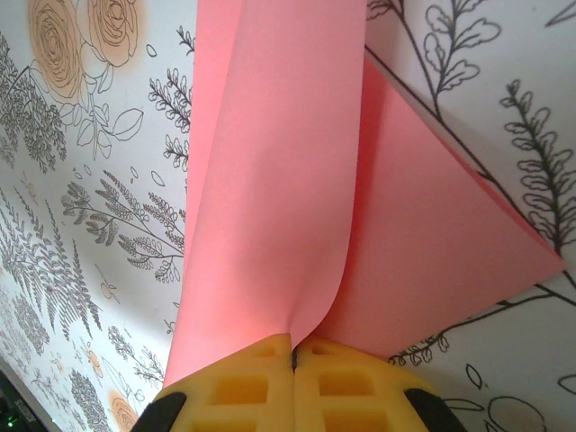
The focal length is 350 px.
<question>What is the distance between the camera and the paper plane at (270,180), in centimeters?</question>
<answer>7.1</answer>
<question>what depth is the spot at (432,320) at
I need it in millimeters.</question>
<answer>67</answer>
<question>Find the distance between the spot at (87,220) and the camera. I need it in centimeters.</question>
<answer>15.2</answer>
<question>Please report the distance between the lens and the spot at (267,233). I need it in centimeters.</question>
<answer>7.7</answer>
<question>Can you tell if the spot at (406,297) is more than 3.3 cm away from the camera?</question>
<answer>yes</answer>
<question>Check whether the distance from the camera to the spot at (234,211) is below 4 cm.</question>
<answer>no</answer>
